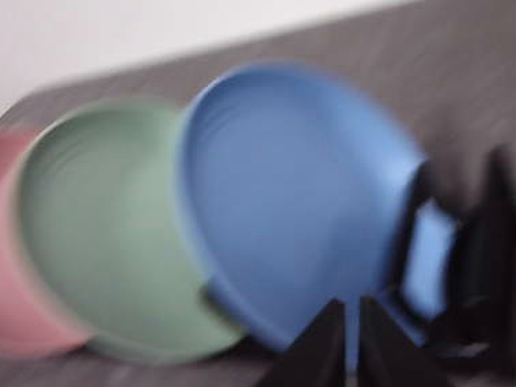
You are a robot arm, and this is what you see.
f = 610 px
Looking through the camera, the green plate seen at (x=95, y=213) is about 431 mm away.
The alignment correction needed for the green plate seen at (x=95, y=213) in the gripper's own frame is 178 mm to the left and 111 mm down.
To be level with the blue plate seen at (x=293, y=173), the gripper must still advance 260 mm.
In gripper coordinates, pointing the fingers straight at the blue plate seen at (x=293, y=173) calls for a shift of 36 mm to the left and 70 mm down.
